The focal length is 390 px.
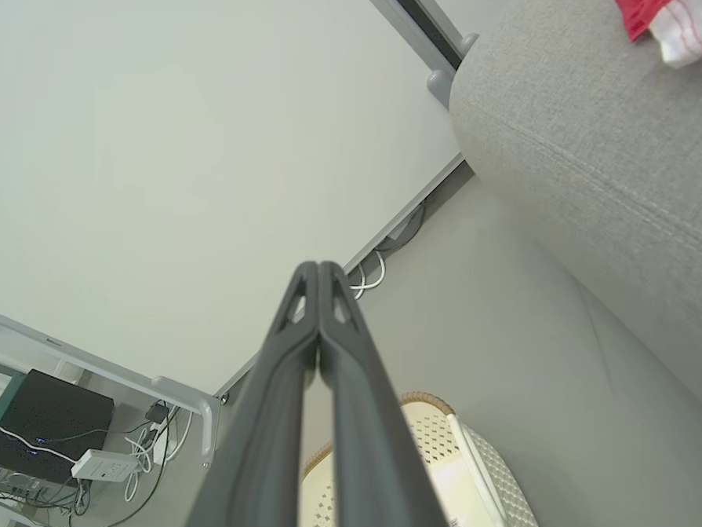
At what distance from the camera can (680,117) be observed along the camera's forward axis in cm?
19.3

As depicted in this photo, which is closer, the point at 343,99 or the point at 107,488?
the point at 343,99

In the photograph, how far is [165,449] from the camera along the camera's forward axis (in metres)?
1.215

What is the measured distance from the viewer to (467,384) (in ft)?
2.008

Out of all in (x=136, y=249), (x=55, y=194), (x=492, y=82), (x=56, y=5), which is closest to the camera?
(x=492, y=82)

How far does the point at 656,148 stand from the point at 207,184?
0.674m

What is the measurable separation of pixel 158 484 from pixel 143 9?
1307 millimetres

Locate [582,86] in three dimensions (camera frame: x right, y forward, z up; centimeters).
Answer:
(15.0, 25.3, 11.5)

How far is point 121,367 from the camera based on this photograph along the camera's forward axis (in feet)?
2.999

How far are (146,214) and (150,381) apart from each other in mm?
482

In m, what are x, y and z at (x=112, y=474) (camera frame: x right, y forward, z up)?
(-0.809, 1.231, -0.718)

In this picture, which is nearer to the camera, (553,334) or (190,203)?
(553,334)

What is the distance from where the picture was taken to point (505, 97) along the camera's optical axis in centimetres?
32.5

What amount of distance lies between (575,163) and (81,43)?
689mm

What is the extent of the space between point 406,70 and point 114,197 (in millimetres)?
589

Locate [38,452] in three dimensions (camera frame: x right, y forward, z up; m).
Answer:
(-1.359, 1.538, -0.828)

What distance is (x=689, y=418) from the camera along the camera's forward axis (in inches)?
16.11

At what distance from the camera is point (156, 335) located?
0.882m

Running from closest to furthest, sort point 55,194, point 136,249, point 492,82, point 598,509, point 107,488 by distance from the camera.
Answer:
point 492,82 < point 598,509 < point 55,194 < point 136,249 < point 107,488

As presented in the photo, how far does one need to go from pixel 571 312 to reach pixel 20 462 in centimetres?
205.9

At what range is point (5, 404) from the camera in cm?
156.0

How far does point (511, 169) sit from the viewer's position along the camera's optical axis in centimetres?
32.8
